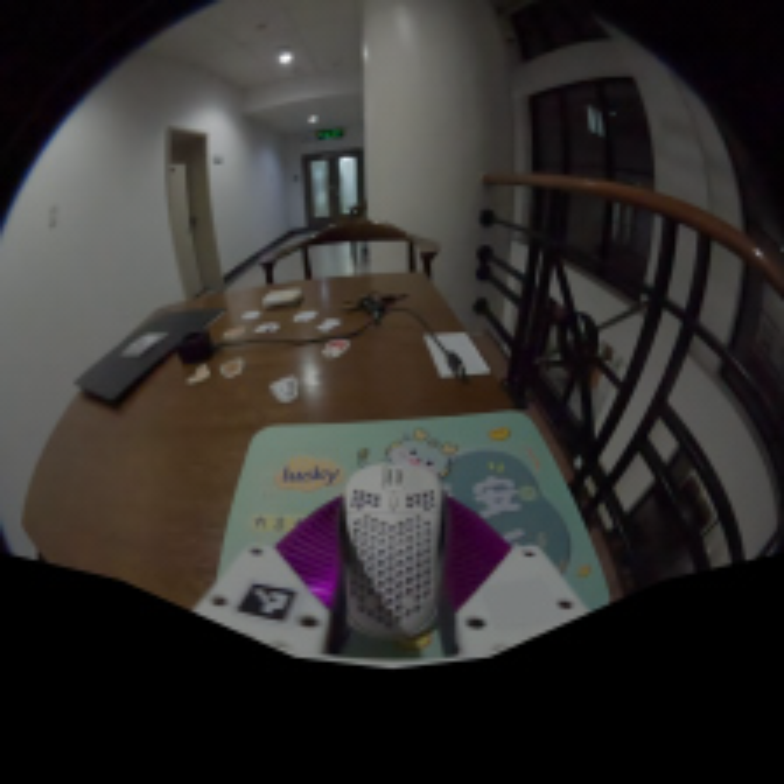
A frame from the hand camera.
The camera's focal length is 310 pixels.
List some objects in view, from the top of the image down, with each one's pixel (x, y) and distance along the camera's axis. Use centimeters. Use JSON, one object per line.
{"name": "wooden chair", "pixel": [351, 229], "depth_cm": 119.8}
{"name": "white paper sheet", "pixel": [460, 344], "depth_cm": 39.7}
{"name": "small sticker", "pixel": [334, 348], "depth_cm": 39.6}
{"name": "black cable", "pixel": [453, 358], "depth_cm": 34.9}
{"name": "small sticker", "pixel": [236, 365], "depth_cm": 37.0}
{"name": "small sticker", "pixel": [201, 372], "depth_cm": 36.0}
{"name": "small sticker", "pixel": [285, 390], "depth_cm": 32.4}
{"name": "small sticker", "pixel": [264, 600], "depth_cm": 7.2}

